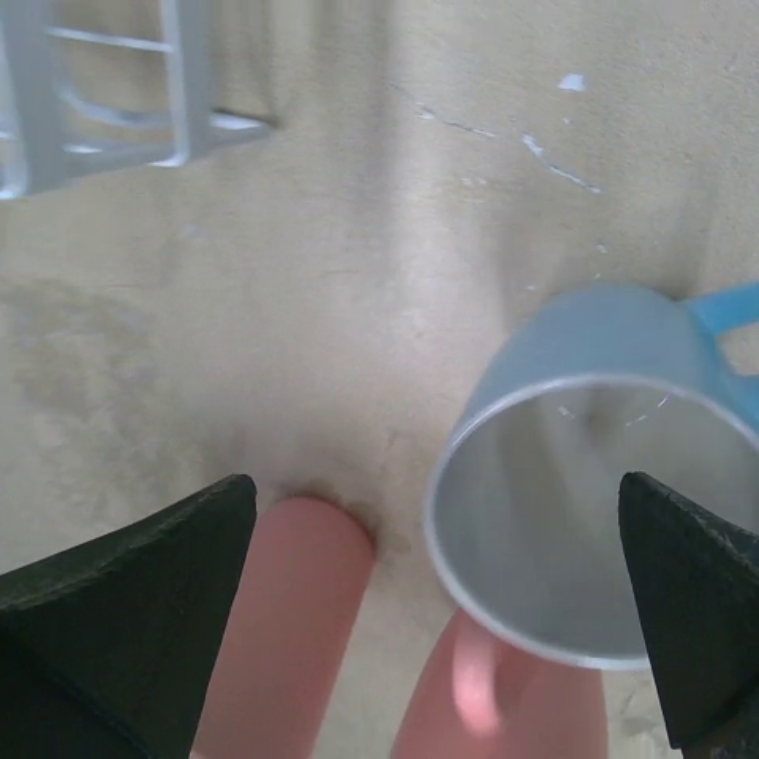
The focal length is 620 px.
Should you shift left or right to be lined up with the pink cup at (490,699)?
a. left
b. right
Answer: b.
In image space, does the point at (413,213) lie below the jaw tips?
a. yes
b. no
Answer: b.
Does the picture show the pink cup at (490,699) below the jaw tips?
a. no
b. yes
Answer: b.
